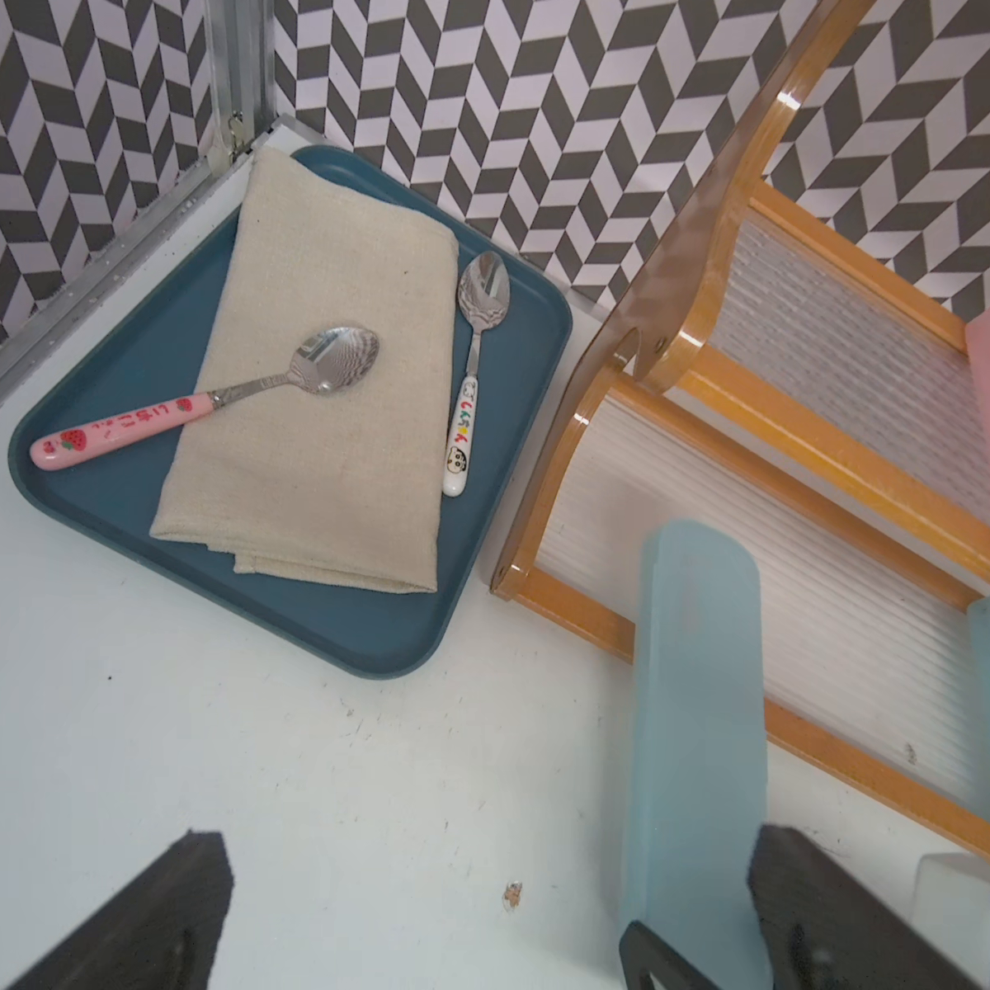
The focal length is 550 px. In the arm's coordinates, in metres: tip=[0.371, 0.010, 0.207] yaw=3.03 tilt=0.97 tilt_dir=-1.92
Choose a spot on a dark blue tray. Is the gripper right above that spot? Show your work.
Dark blue tray: pixel (368, 630)
Spot straight below the gripper: (328, 832)
Error right in the image ≈ 0.013 m
Error up in the image ≈ 0.093 m
Image right, in the arm's axes = (cos(yaw), sin(yaw)) = (cos(3.03), sin(3.03)) = (-0.994, 0.111)
Image up, in the arm's axes = (-sin(yaw), cos(yaw)) = (-0.111, -0.994)
Move = error right * image right + error up * image up = 0.013 * (-0.994, 0.111) + 0.093 * (-0.111, -0.994) = (-0.023, -0.091) m
Target = tip + move = (0.371, 0.010) + (-0.023, -0.091) = (0.348, -0.081) m
Distance to move = sqrt((-0.023)^2 + (-0.091)^2) = 0.094 m
Lined up (within 0.02 m)? 0.094 >= 0.02, so no
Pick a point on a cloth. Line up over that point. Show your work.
Cloth: pixel (302, 486)
Spot straight below the gripper: (328, 832)
Error right in the image ≈ -0.032 m
Error up in the image ≈ 0.163 m
Image right, in the arm's axes = (cos(yaw), sin(yaw)) = (cos(3.03), sin(3.03)) = (-0.994, 0.111)
Image up, in the arm's axes = (-sin(yaw), cos(yaw)) = (-0.111, -0.994)
Move = error right * image right + error up * image up = -0.032 * (-0.994, 0.111) + 0.163 * (-0.111, -0.994) = (0.014, -0.166) m
Target = tip + move = (0.371, 0.010) + (0.014, -0.166) = (0.385, -0.156) m
Distance to move = sqrt(0.014^2 + (-0.166)^2) = 0.167 m
Lined up before moving (within 0.02 m)? 0.167 >= 0.02, so no
